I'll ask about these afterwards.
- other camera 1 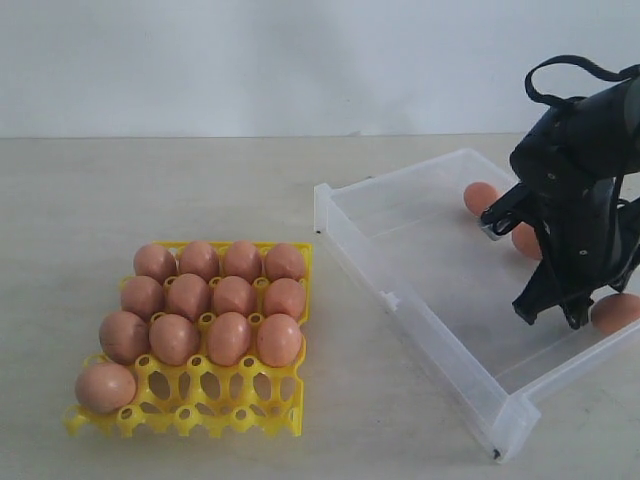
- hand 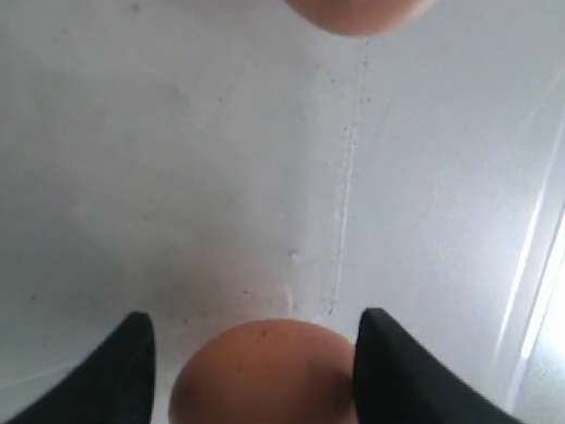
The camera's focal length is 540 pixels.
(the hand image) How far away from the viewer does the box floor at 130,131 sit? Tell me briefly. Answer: Estimated at 11.5 cm.
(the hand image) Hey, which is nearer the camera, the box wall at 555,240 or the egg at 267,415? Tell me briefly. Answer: The closer one is the egg.
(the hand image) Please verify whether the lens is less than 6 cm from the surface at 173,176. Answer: Nope.
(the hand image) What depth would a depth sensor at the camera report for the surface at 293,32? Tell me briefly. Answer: About 12.4 cm.
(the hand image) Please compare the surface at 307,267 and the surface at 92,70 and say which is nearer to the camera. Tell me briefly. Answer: The surface at 92,70.
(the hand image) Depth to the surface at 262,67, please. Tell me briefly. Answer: The camera is 12.4 cm from the surface at 262,67.
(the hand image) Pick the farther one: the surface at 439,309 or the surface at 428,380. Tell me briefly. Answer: The surface at 439,309 is the more distant one.
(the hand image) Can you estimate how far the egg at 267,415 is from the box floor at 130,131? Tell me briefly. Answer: About 6.5 cm apart.
